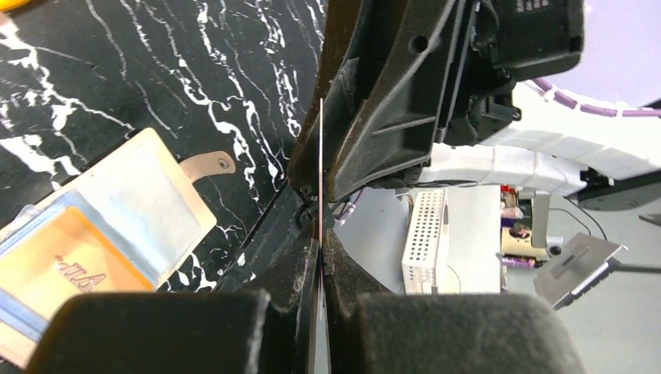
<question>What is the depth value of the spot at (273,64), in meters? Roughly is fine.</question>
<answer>0.41 m.</answer>
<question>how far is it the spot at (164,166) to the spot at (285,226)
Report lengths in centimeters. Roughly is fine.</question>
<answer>19 cm.</answer>
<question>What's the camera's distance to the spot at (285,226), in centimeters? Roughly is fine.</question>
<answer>43 cm.</answer>
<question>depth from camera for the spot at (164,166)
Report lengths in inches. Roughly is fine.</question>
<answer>11 in.</answer>
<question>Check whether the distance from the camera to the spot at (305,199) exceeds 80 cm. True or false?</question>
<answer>False.</answer>
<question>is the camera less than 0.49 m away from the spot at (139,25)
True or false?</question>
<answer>True.</answer>
